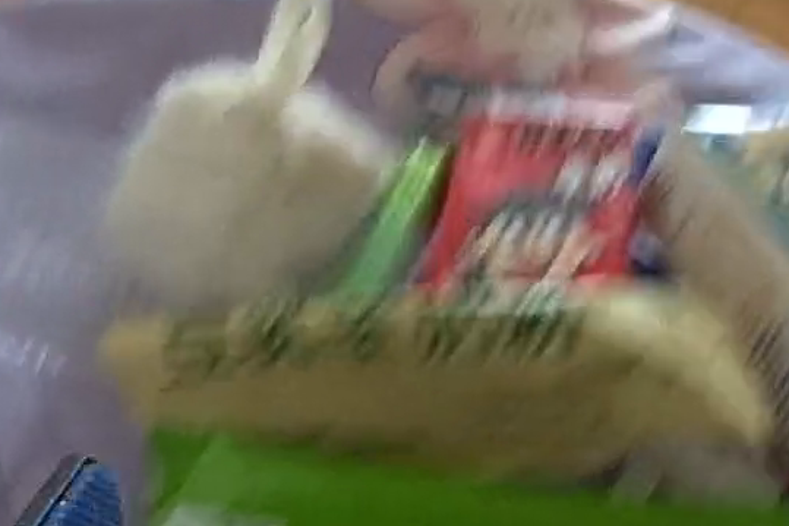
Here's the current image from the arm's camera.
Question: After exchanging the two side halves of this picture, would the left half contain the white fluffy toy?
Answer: no

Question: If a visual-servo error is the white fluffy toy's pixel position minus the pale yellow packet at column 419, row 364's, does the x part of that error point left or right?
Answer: left

